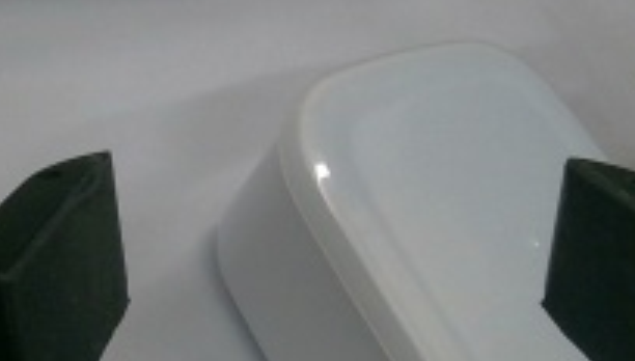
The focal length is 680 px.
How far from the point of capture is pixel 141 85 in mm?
222

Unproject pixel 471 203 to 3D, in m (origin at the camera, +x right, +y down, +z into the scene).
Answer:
(0.038, 0.006, 0.170)

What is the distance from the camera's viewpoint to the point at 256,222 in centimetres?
17.1

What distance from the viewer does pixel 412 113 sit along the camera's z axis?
0.576 feet

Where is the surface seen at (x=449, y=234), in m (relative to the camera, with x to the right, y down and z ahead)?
(0.031, 0.013, 0.160)

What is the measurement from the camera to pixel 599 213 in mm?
101

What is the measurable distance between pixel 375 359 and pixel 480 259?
35 mm

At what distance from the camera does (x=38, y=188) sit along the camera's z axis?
9.2 cm

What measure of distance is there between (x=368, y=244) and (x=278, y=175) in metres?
0.03

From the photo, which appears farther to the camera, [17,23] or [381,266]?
[17,23]

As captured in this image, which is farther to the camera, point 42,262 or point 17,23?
point 17,23

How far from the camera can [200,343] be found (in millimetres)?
183

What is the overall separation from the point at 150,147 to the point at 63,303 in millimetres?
130

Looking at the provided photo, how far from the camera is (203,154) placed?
0.22 meters

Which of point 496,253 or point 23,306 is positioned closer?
point 23,306

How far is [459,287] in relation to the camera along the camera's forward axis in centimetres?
15.2

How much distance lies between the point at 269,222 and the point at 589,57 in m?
0.30
